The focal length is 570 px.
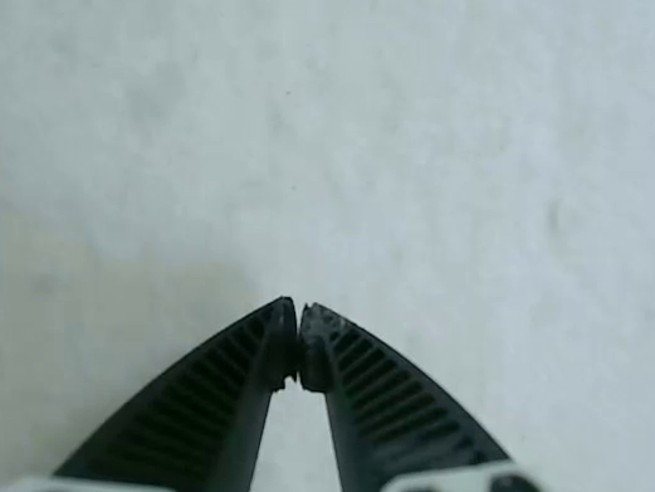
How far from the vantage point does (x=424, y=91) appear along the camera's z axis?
18.3 cm

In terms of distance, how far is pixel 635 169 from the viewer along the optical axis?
0.642 ft

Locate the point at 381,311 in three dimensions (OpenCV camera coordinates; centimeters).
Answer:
(1.6, 2.0, 17.0)

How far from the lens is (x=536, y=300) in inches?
7.34

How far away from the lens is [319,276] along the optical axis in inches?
6.58

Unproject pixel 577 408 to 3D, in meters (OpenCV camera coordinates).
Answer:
(0.082, 0.053, 0.186)

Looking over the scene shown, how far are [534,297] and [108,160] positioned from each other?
13.9 cm

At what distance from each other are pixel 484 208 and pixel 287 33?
8.3 cm

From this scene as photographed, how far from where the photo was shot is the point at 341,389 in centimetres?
10.5

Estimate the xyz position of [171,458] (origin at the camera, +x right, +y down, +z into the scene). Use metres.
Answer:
(-0.025, 0.034, 0.091)

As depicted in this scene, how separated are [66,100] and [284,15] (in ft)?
0.226

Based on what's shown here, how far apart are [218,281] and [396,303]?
5.3 cm

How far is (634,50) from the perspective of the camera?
7.90 inches

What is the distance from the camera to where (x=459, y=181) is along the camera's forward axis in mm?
181

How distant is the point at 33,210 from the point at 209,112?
2.16 inches

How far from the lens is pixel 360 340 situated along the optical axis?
0.381ft

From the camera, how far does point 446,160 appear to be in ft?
0.594

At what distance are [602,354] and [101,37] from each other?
0.609 feet
